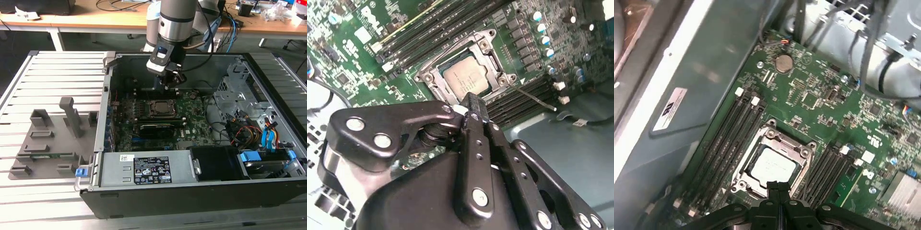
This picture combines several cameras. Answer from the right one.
Tell me how far into the scene the cpu at pixel (772, 165) sits, measured from the camera. Give it in inches.
Answer: ~8.9 in
Say whether the spot at pixel (792, 165) sits closer to the lens than the spot at pixel (680, 85) does.
Answer: no
Distance between the spot at pixel (680, 85) and the cpu at pixel (772, 165) please
Give it in inches.
Answer: ~5.8 in
whether the spot at pixel (876, 17) is farther from the viewer than the spot at pixel (828, 67)
Answer: no
Tell me the distance from the camera to the spot at pixel (692, 98). Give it in inches.
Answer: ~5.7 in
From the camera, how far is the spot at pixel (786, 62)? Give it in inches.
Answer: ~8.7 in
How far from the camera would you say the spot at pixel (890, 205) is? Give it in inches.
Answer: ~8.9 in
